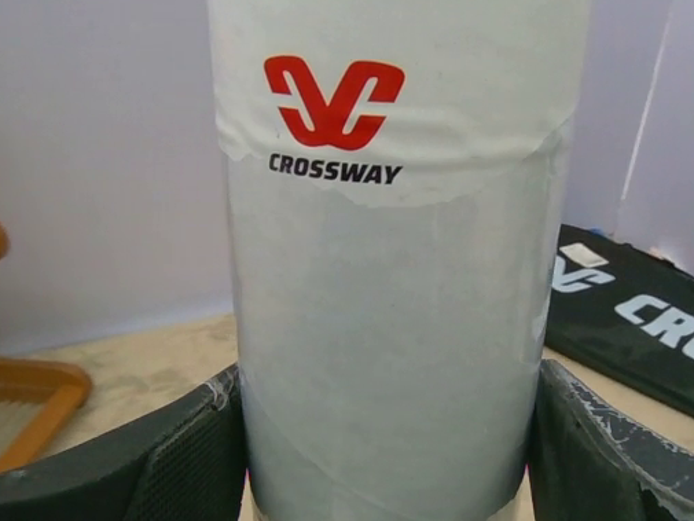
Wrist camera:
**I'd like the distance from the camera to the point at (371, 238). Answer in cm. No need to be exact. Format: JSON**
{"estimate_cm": 9}

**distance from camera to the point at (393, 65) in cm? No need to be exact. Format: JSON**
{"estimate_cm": 8}

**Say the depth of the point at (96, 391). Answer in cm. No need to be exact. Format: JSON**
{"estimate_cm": 56}

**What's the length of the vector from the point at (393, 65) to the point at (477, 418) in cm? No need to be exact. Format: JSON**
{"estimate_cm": 6}

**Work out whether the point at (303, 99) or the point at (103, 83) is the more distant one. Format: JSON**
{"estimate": "point at (103, 83)"}

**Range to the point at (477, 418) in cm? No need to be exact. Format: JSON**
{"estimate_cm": 10}

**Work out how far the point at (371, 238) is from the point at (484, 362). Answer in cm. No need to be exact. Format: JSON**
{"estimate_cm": 3}

